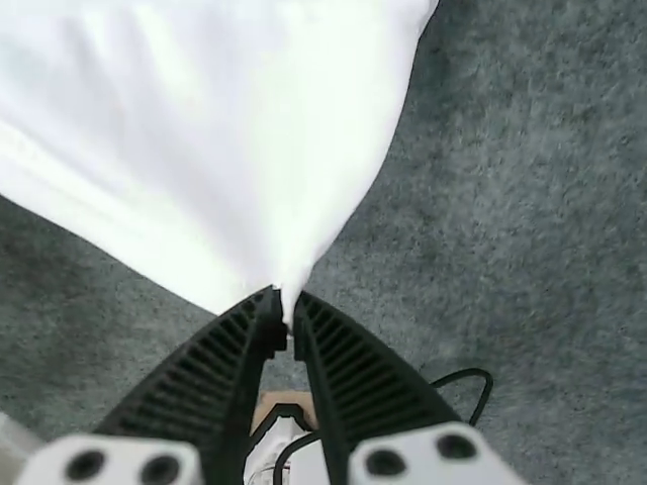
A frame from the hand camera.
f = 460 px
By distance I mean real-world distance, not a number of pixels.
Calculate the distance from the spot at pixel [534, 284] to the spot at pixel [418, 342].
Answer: 65 millimetres
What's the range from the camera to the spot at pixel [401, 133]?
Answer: 194 millimetres
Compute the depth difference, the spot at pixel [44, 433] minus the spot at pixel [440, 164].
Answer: 96 millimetres
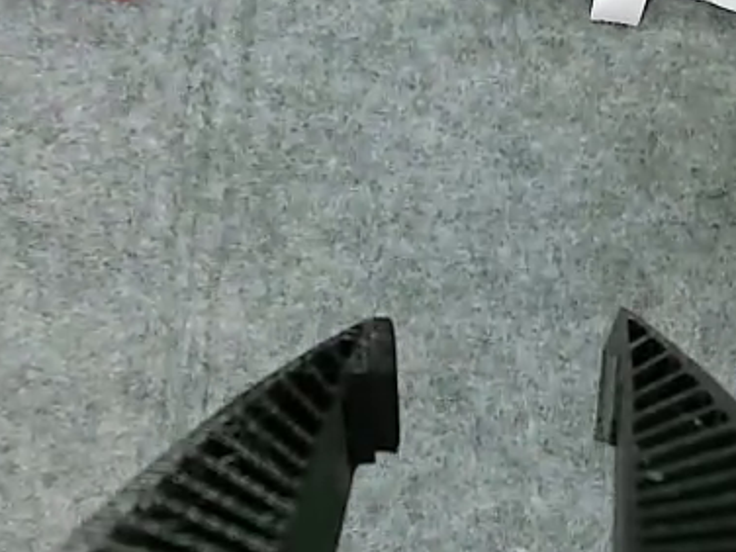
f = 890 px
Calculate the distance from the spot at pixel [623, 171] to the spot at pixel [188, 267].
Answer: 128 millimetres
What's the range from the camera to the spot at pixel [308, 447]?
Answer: 107 millimetres
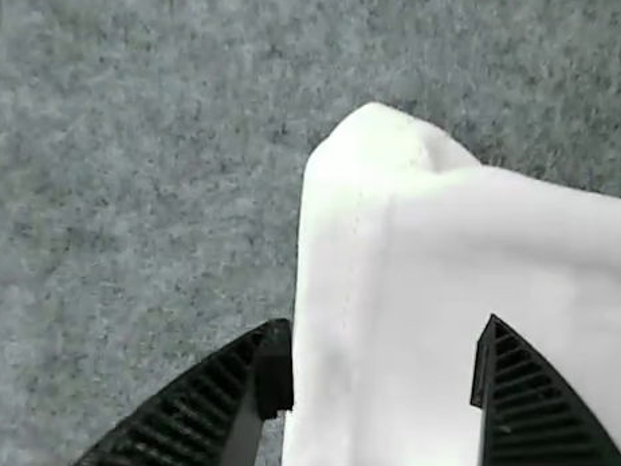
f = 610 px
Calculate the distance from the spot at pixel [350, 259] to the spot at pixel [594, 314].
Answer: 58 millimetres
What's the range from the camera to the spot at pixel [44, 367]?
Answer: 154 millimetres
